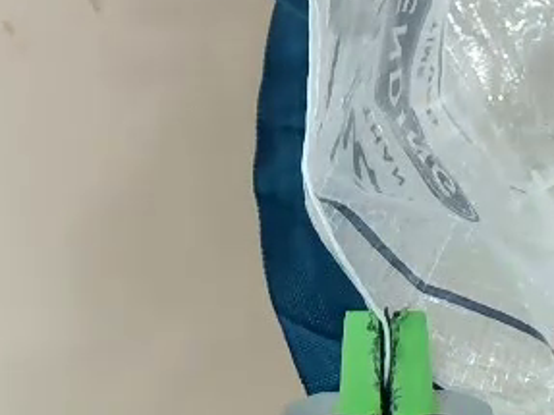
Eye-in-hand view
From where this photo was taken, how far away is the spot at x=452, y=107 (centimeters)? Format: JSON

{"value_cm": 35.9}

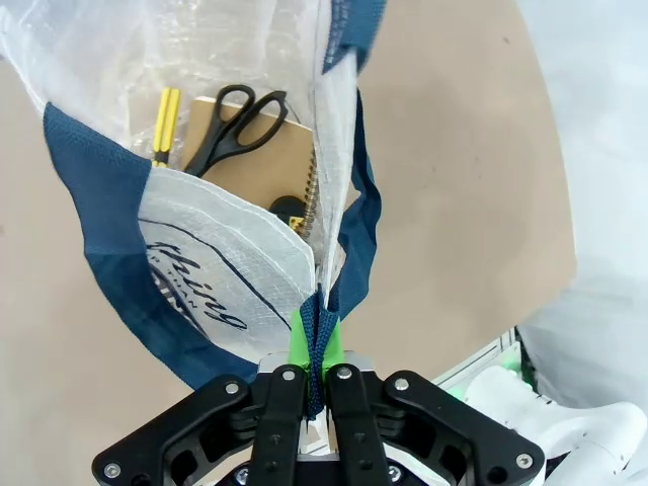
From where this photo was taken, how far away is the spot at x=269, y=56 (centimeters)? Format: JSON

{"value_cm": 36.7}

